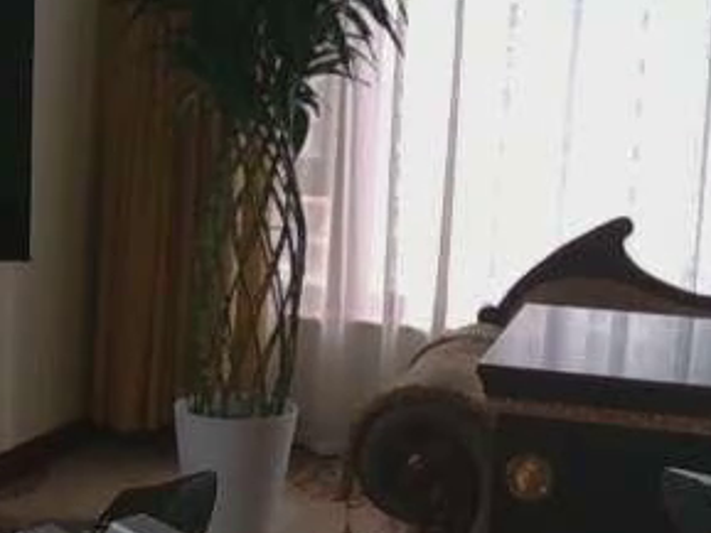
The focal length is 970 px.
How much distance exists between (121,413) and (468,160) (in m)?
1.359

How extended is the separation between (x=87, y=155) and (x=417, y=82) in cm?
106.6

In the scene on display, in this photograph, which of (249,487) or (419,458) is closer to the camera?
(419,458)

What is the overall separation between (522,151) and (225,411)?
3.927 feet

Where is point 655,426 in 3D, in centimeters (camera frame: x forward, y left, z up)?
(78.9, -24.8, -13.2)

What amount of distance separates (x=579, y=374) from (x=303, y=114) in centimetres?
180.6

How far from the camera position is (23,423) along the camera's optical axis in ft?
9.512

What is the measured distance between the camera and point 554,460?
0.818 metres

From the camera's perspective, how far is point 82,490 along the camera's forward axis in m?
2.759

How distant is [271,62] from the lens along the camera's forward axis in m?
2.366

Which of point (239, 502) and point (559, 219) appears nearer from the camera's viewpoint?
point (239, 502)

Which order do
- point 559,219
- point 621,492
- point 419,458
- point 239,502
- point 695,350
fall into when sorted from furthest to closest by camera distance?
point 559,219
point 239,502
point 419,458
point 695,350
point 621,492

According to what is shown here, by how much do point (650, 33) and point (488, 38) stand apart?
48.1 centimetres

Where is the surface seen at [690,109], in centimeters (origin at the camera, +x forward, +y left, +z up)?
(281.5, -98.9, 46.7)

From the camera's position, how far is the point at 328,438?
317.3 centimetres

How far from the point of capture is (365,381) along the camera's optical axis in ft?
10.263

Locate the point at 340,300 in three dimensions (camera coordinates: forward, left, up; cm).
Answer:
(314.4, 4.4, -10.9)

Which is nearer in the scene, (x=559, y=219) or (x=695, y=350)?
(x=695, y=350)

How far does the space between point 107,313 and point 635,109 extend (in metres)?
1.760

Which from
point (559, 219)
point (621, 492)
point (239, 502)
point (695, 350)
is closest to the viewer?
point (621, 492)

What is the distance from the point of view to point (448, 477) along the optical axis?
158.0 cm

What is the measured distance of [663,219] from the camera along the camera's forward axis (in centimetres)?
286.0

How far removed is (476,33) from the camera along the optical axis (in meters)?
2.946
